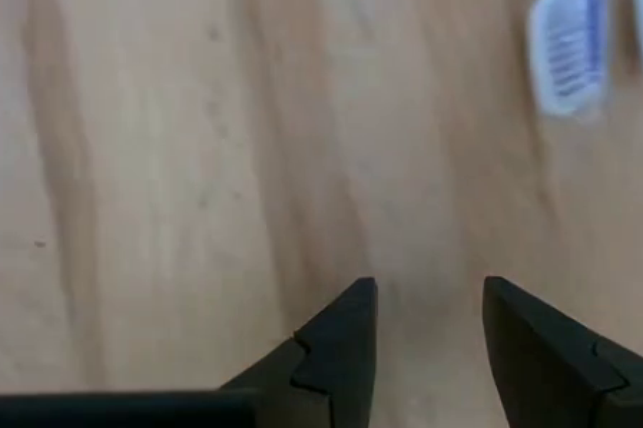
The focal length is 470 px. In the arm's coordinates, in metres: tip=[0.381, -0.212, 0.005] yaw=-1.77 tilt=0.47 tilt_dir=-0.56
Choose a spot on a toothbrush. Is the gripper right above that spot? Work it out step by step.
Toothbrush: pixel (567, 20)
Going straight down, the gripper lands at: (418, 290)
Error right in the image ≈ 0.037 m
Error up in the image ≈ 0.069 m
Image right, in the arm's axes = (cos(yaw), sin(yaw)) = (cos(-1.77), sin(-1.77)) = (-0.198, -0.980)
Image up, in the arm's axes = (-sin(yaw), cos(yaw)) = (0.980, -0.198)
Move = error right · image right + error up · image up = 0.037 · (-0.198, -0.980) + 0.069 · (0.980, -0.198) = (0.060, -0.050) m
New position = tip + move = (0.381, -0.212) + (0.060, -0.050) = (0.441, -0.262) m
Distance to move = √(0.060² + (-0.050)²) = 0.078 m
Lined up (within 0.02 m)? 0.078 ≥ 0.02, so no
